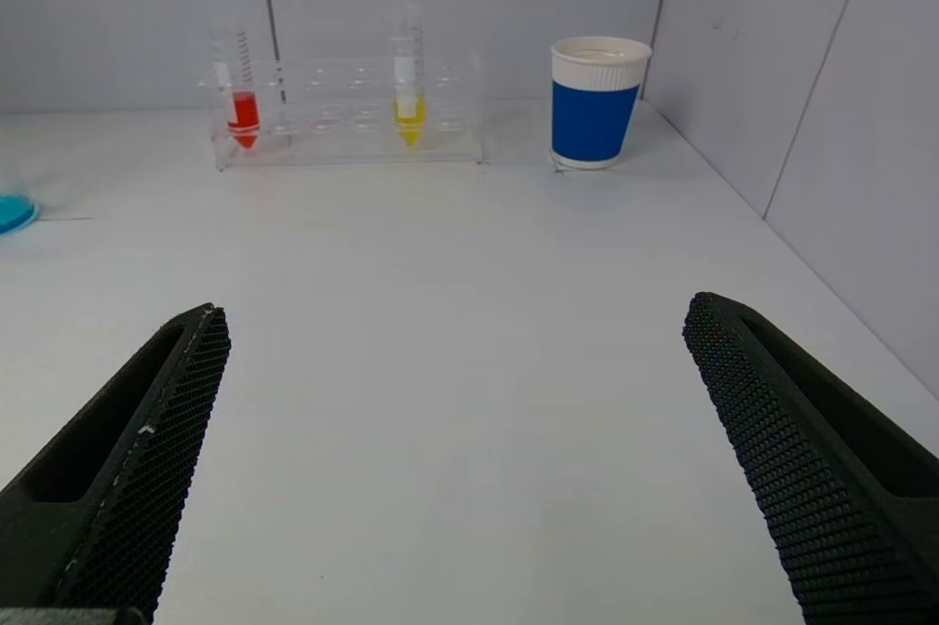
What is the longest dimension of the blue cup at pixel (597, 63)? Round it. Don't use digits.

Four inches

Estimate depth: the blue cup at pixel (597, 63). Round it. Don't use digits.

Eighteen inches

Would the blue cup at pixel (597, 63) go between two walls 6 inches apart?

Yes

